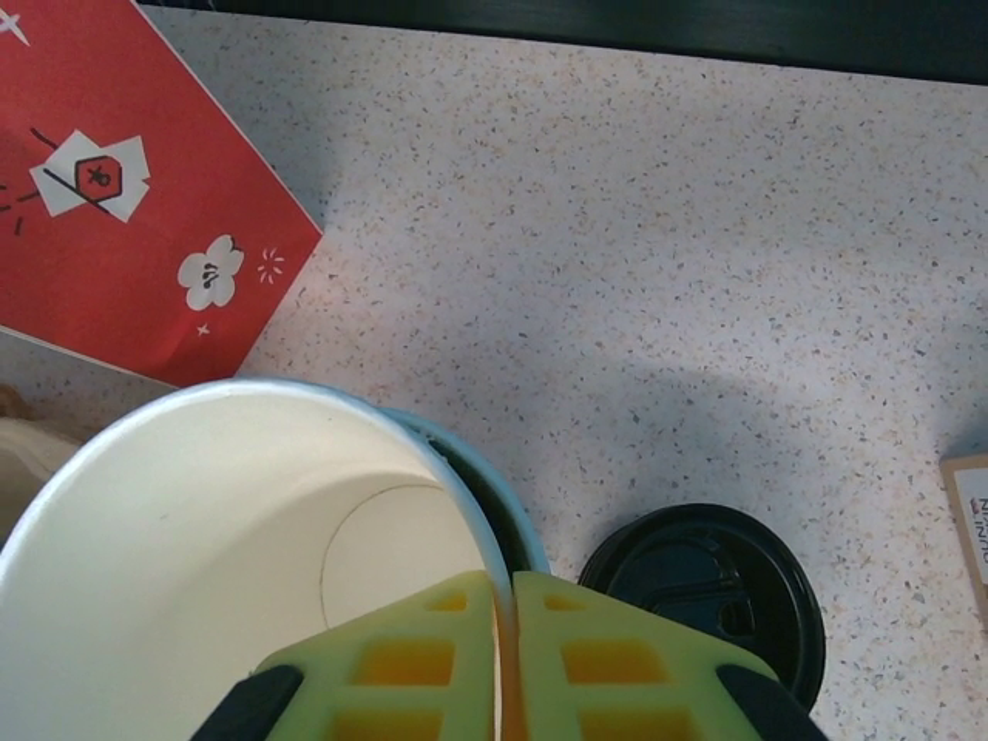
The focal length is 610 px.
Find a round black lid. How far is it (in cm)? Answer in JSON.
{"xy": [704, 567], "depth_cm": 24.2}
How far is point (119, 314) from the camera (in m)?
0.233
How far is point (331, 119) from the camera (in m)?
0.358
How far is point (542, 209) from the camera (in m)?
0.334
